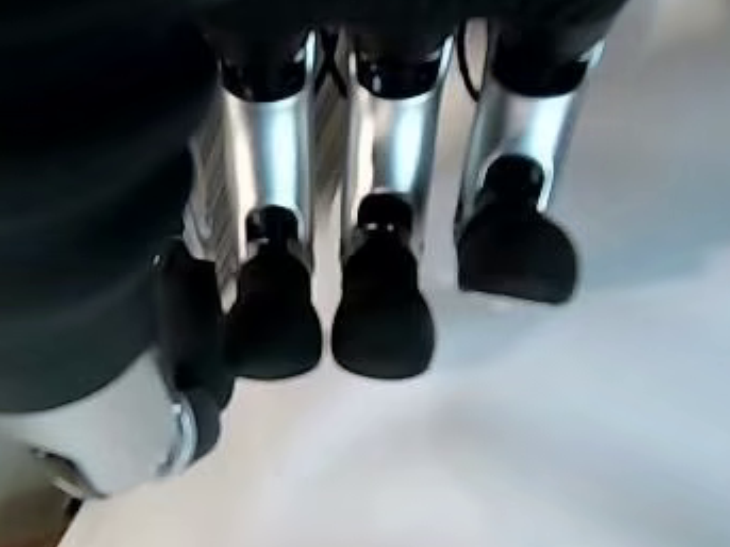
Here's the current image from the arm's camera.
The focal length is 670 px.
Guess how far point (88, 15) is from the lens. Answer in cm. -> 5.1 cm
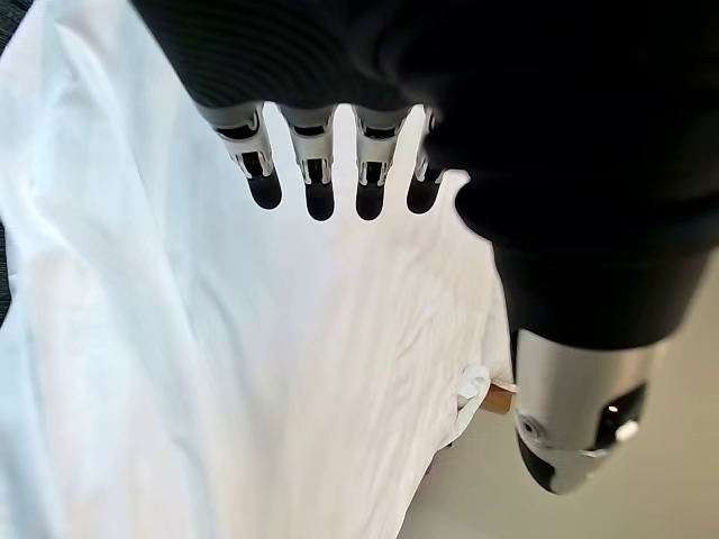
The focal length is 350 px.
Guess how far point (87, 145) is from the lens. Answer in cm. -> 23.4 cm
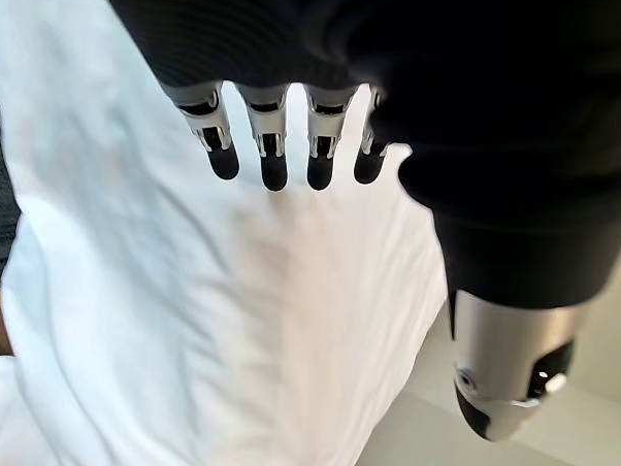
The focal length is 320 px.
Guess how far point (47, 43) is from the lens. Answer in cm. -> 20.6 cm
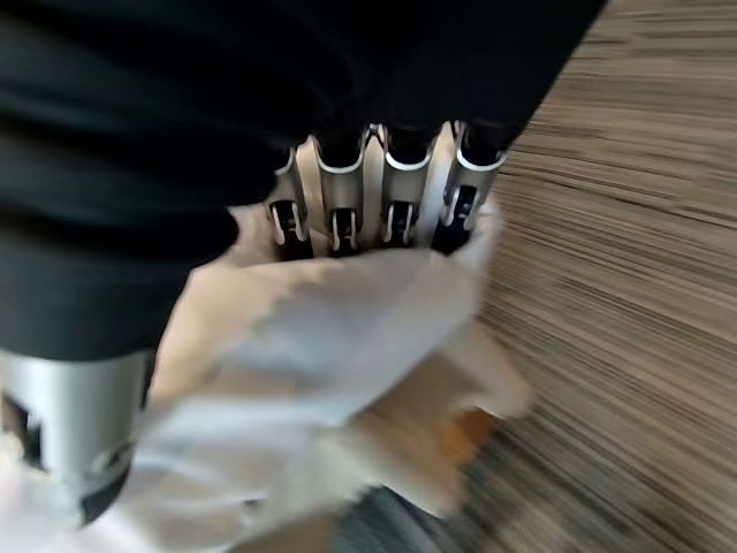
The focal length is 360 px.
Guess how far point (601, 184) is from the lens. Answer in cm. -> 48.3 cm
